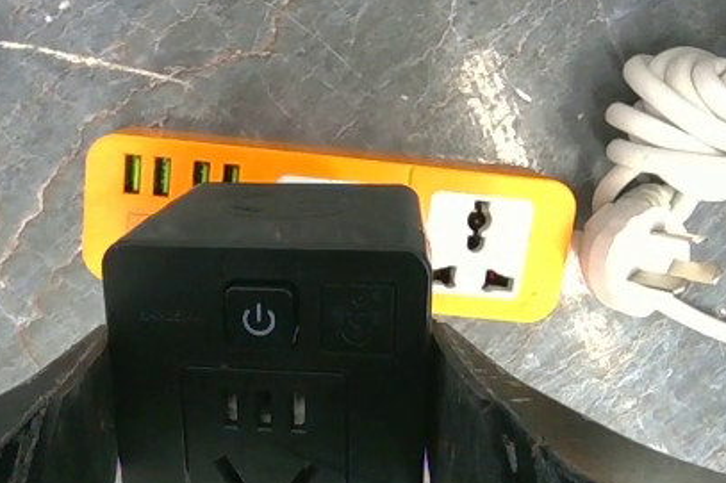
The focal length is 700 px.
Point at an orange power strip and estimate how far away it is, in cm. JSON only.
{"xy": [498, 223], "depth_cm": 22.5}
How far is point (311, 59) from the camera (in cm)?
24.3
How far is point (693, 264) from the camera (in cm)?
21.1
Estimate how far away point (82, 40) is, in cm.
24.1
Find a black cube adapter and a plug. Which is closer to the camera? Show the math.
Black cube adapter: at (268, 305), depth ≈ 12.3 cm
Plug: at (634, 246), depth ≈ 21.3 cm
Depths: 12.3 < 21.3
Closer to the camera: black cube adapter
